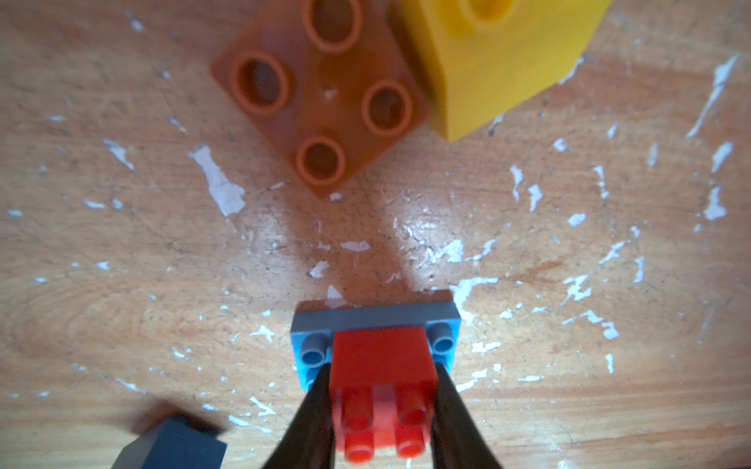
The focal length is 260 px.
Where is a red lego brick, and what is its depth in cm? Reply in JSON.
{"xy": [384, 378], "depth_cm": 7.8}
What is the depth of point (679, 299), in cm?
12.4
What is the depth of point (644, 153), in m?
0.087
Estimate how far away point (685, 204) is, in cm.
9.9
